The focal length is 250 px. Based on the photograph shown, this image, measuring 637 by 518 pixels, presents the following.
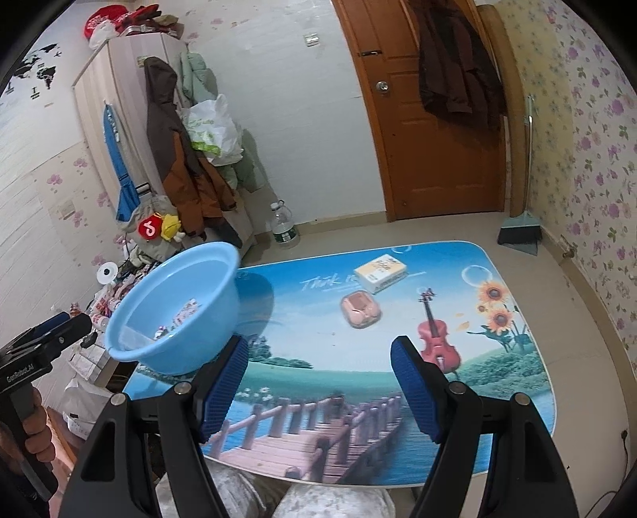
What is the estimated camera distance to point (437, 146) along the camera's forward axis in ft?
3.978

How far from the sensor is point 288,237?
1628 mm

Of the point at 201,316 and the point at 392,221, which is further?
the point at 392,221

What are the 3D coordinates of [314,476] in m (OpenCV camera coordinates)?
(-0.004, 0.176, 0.158)

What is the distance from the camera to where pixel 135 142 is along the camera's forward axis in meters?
0.749

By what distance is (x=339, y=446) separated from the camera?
17.9 cm

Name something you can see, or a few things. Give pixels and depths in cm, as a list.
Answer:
- pink case [360,309]: 28.2 cm
- yellow-white box [381,271]: 33.3 cm
- light blue basin [179,303]: 40.2 cm
- dustpan [520,233]: 100.4 cm
- picture-printed table [319,319]: 32.0 cm

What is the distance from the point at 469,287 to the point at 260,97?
5.022ft

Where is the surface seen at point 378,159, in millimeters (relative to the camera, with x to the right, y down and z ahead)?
(361, -700, 1356)

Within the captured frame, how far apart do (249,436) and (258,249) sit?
1674 millimetres

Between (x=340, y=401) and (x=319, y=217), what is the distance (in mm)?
1559

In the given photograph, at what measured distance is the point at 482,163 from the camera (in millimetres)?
1196

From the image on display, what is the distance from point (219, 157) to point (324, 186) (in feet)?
2.420

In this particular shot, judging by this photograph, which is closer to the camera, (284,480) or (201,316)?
(284,480)

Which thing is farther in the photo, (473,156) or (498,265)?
(473,156)

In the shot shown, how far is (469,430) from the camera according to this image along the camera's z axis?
0.165 feet

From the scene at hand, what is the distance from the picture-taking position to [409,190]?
143.5 centimetres

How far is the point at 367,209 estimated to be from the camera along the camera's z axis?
1.594m
